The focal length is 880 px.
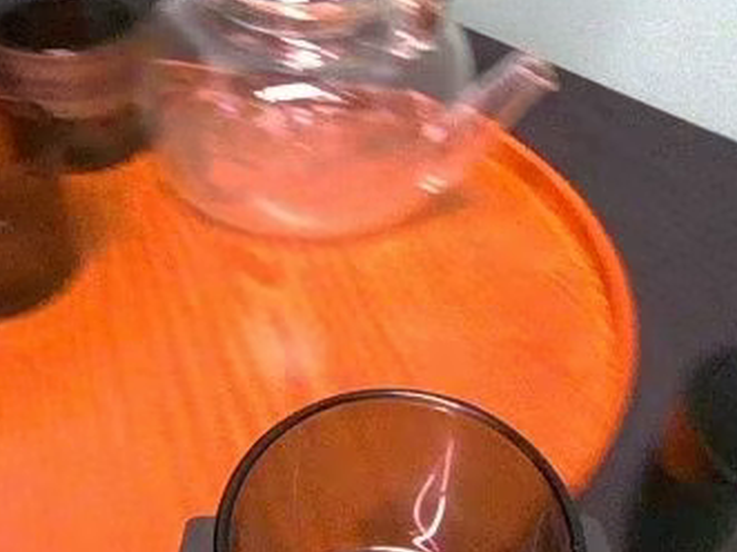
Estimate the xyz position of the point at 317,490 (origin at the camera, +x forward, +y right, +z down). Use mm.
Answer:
(189, -11, 47)

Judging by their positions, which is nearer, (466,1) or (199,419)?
(199,419)

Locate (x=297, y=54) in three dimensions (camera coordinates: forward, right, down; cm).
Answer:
(33.1, -2.7, -8.4)

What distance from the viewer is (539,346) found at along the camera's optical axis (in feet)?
1.056

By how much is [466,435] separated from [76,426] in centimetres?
14.8

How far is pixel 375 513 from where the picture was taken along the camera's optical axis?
0.198 meters

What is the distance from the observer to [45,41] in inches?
16.03

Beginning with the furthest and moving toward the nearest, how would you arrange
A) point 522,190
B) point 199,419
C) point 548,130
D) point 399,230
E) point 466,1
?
point 466,1 > point 548,130 > point 522,190 > point 399,230 > point 199,419

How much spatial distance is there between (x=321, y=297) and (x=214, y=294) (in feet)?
0.134

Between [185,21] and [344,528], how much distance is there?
23.5cm

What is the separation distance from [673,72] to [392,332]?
0.266 m

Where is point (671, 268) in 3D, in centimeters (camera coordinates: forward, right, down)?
(37.0, 12.7, -0.3)

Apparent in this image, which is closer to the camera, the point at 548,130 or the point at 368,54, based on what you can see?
the point at 368,54

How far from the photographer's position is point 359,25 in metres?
0.333

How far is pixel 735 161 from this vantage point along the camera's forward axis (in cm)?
44.8

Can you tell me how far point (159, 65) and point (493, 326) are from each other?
16.9 cm

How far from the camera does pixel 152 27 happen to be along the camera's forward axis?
368 mm

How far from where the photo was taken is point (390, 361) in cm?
31.1

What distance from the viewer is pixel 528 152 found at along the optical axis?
0.408 metres

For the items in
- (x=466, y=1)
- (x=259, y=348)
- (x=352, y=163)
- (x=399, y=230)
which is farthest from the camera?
(x=466, y=1)

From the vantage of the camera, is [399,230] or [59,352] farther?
[399,230]

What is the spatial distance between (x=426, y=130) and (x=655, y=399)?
13.2 cm

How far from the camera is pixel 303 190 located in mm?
342
